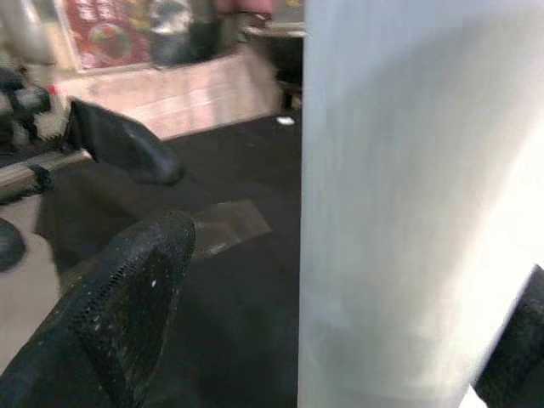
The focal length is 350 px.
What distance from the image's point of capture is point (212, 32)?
786 mm

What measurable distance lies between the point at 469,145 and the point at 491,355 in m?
0.050

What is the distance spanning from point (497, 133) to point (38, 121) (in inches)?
7.83

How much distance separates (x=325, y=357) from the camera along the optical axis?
7.1cm

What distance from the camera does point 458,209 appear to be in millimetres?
45

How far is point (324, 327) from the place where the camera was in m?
0.068

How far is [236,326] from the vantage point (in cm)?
24.7

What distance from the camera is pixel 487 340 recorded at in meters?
0.063

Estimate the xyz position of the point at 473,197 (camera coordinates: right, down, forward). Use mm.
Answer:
(26, 0, 44)

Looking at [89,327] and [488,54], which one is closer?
[488,54]

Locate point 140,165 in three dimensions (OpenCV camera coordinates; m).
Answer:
(-0.061, -0.016, 0.158)

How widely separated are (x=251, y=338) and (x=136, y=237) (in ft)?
0.625

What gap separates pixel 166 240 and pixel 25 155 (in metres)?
0.137

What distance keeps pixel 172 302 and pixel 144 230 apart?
2.0 cm

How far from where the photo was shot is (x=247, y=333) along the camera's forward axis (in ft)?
0.795

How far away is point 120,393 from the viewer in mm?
63

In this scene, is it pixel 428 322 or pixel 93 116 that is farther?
pixel 93 116

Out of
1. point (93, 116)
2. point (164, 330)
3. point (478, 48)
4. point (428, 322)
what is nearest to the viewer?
point (478, 48)

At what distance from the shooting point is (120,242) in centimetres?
6.9

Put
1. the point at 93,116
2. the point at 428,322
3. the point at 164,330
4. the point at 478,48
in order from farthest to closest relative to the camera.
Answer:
1. the point at 93,116
2. the point at 164,330
3. the point at 428,322
4. the point at 478,48

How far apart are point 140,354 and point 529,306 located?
7.5cm

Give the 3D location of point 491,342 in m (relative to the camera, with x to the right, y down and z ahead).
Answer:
(0.041, 0.027, 0.064)

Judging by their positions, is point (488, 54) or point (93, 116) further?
point (93, 116)
